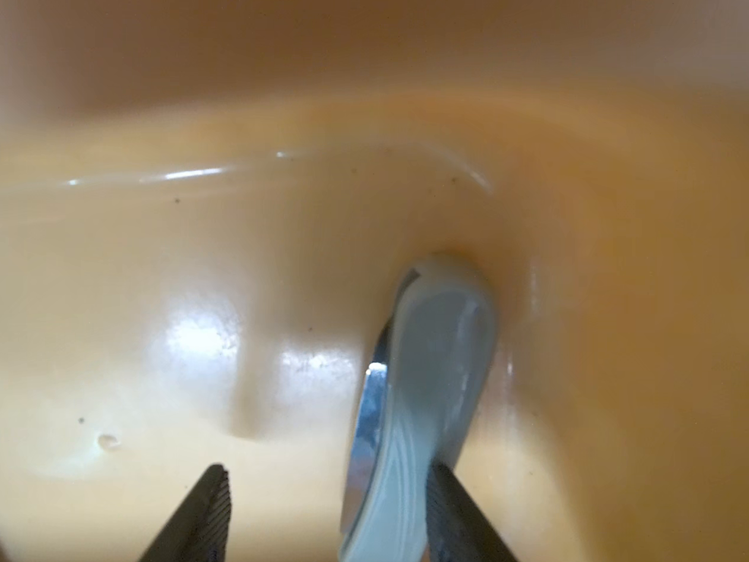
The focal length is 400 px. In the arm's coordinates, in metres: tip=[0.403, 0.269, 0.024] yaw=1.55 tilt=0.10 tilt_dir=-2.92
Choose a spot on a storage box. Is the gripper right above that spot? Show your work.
Storage box: at (113, 285)
Going straight down, the gripper lands at: (323, 451)
Gap right in the image: about -0.048 m
Gap up in the image: about 0.045 m
Image right, in the arm's axes = (cos(yaw), sin(yaw)) = (cos(1.55), sin(1.55)) = (0.021, 1.000)
Image up, in the arm's axes = (-sin(yaw), cos(yaw)) = (-1.000, 0.021)
Move = gap right * image right + gap up * image up = -0.048 * (0.021, 1.000) + 0.045 * (-1.000, 0.021) = (-0.046, -0.047) m
New position = tip + move = (0.403, 0.269) + (-0.046, -0.047) = (0.357, 0.222) m
Distance to move = sqrt((-0.046)^2 + (-0.047)^2) = 0.066 m
Lined up (within 0.02 m)? 0.066 >= 0.02, so no
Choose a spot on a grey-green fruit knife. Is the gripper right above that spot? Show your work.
Grey-green fruit knife: at (415, 421)
Going straight down, the gripper lands at: (323, 451)
Gap right in the image: about 0.020 m
Gap up in the image: about 0.020 m
Image right, in the arm's axes = (cos(yaw), sin(yaw)) = (cos(1.55), sin(1.55)) = (0.021, 1.000)
Image up, in the arm's axes = (-sin(yaw), cos(yaw)) = (-1.000, 0.021)
Move = gap right * image right + gap up * image up = 0.020 * (0.021, 1.000) + 0.020 * (-1.000, 0.021) = (-0.020, 0.020) m
New position = tip + move = (0.403, 0.269) + (-0.020, 0.020) = (0.383, 0.289) m
Distance to move = sqrt((-0.020)^2 + 0.020^2) = 0.028 m
Lined up (within 0.02 m)? 0.028 >= 0.02, so no
